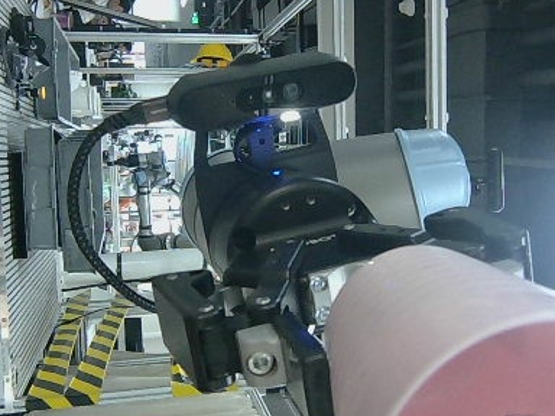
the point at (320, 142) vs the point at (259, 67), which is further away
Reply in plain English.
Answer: Measured from the camera, the farther of the point at (320, 142) and the point at (259, 67) is the point at (320, 142).
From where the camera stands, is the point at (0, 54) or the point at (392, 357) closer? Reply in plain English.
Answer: Of the point at (392, 357) and the point at (0, 54), the one nearer the lens is the point at (392, 357).
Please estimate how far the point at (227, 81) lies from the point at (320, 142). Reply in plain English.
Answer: The estimated distance from the point at (320, 142) to the point at (227, 81) is 3.8 in.
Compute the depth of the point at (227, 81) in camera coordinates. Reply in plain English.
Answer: Measured from the camera, the point at (227, 81) is 11.5 in away.
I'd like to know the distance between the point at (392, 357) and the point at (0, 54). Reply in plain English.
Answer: Measured point to point, the point at (392, 357) and the point at (0, 54) are 73.2 in apart.
